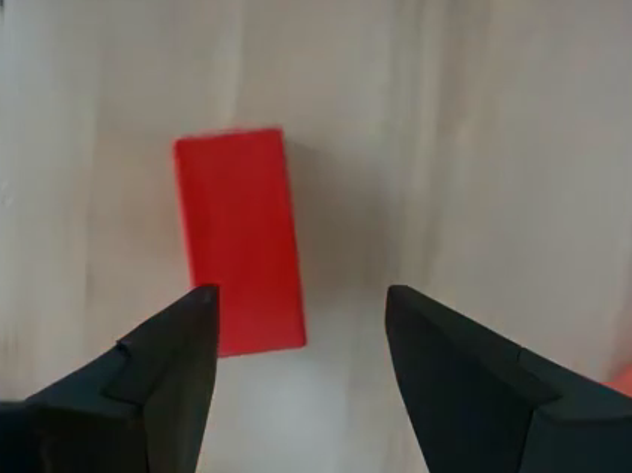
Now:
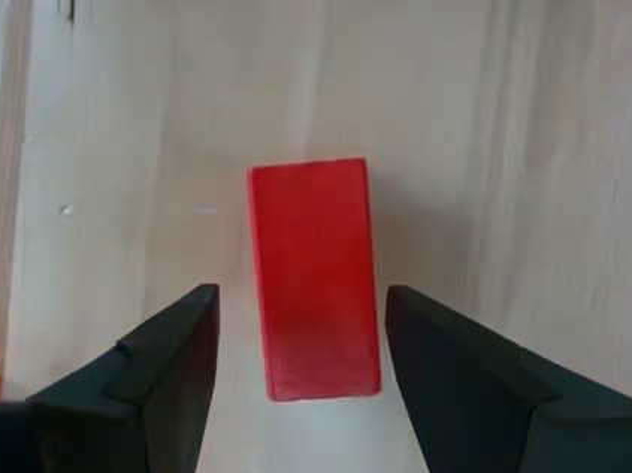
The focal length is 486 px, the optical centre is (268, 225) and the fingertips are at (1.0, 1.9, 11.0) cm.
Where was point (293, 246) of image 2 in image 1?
[217, 213]
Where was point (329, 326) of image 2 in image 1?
[254, 287]
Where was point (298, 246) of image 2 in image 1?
[221, 213]
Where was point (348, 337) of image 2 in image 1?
[272, 297]
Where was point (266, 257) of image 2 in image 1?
[194, 227]
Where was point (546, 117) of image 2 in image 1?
[454, 89]
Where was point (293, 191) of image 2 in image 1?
[216, 163]
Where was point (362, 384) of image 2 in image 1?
[286, 339]
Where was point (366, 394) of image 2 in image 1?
[291, 348]
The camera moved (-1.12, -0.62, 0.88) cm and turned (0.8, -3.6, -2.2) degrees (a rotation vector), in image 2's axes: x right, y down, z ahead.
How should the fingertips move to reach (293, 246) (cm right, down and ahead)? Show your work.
Match in image 1: (217, 213)
Lens distortion: small
Without the rotation = (217, 213) rotated by (-0.8, 3.6, 2.2) degrees = (248, 218)
Parallax in x = 248 - 293 = -45 px
Pixels from centre = 248 - 268 = -20 px
Depth = (focal length * move right - pixels from centre * move ahead) / parallax = (486 * (-1.12) - (-20) * 0.88) / (-45) = (-544.32 - (-17.6)) / (-45) = -526.72 / (-45) = 11.7 cm
Right of the camera = (x - centre x) * depth / focal length = (293 - 268) * 11.7 / 486 = 0.6 cm
Down from the camera = (y - centre y) * depth / focal length = (246 - 225) * 11.7 / 486 = 0.5 cm
Offset = (right, down, depth) - fingertips = (0.6, 0.5, 11.7) - (1.0, 1.9, 11.0) = (-0.4, -1.4, 0.7) cm
Is that point where the fingertips would close? maybe
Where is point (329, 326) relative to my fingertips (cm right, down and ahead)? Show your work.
Match in image 1: (254, 287)
Lens distortion: small
Without the rotation = (254, 287) rotated by (-0.8, 3.6, 2.2) degrees = (282, 294)
Parallax in x = 282 - 329 = -47 px
Pixels from centre = 282 - 268 = 14 px
Depth = (focal length * move right - pixels from centre * move ahead) / parallax = (486 * (-1.12) - 14 * 0.88) / (-47) = (-544.32 - 12.32) / (-47) = -556.64 / (-47) = 11.8 cm
Right of the camera = (x - centre x) * depth / focal length = (329 - 268) * 11.8 / 486 = 1.5 cm
Down from the camera = (y - centre y) * depth / focal length = (326 - 225) * 11.8 / 486 = 2.5 cm
Offset = (right, down, depth) - fingertips = (1.5, 2.5, 11.8) - (1.0, 1.9, 11.0) = (0.5, 0.6, 0.8) cm
Is that point where the fingertips would close? maybe
